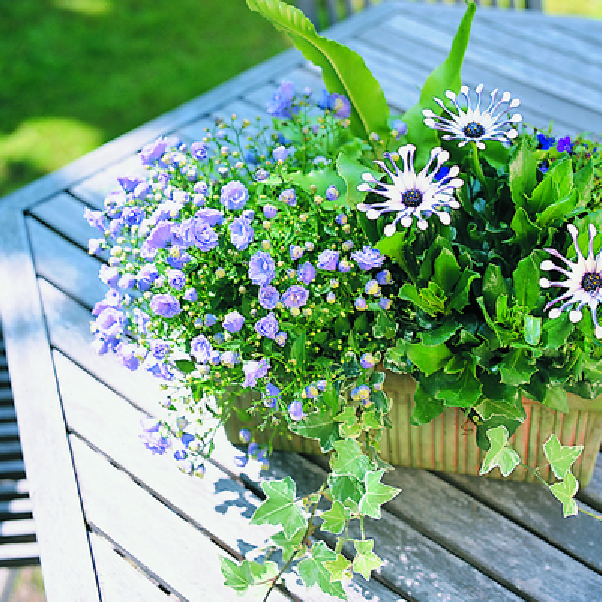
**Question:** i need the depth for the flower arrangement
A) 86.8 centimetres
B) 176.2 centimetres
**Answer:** A

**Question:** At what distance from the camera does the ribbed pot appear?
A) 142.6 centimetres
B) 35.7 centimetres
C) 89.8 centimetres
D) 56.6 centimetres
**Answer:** C

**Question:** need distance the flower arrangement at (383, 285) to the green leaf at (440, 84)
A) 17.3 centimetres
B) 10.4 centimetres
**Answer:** A

